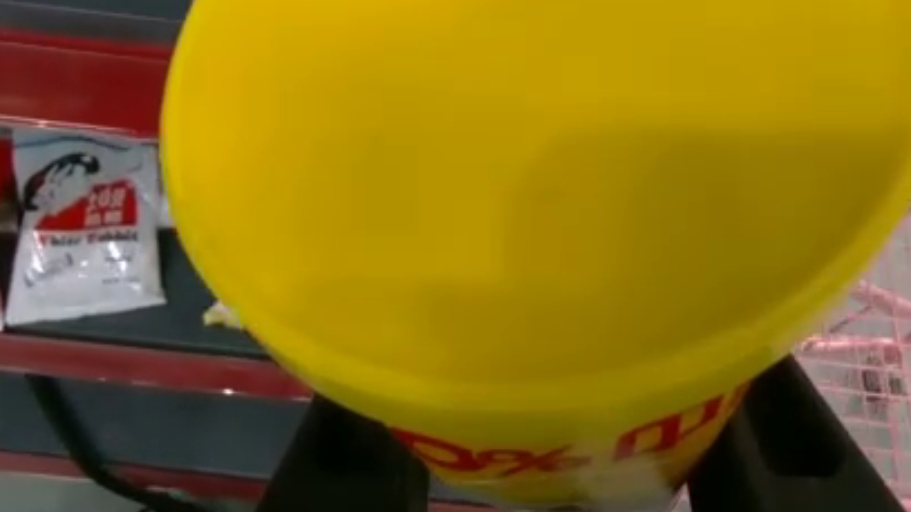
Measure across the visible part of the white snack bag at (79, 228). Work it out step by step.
Actual size ~ 11.4 cm
Endpoints: (23, 228), (155, 228)
Size in the image = 155 - 23 = 132 px
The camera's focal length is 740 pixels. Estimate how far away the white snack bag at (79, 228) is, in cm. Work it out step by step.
Distance from the camera = focal length * actual size / size in the image = 740 * 11.4 / 132 = 63.9 cm
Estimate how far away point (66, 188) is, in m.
0.653
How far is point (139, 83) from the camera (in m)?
0.279
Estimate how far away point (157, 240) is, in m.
0.676
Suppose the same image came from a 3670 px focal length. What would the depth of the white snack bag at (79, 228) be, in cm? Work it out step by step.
Distance from the camera = focal length * actual size / size in the image = 3670 * 11.4 / 132 = 317.0 cm
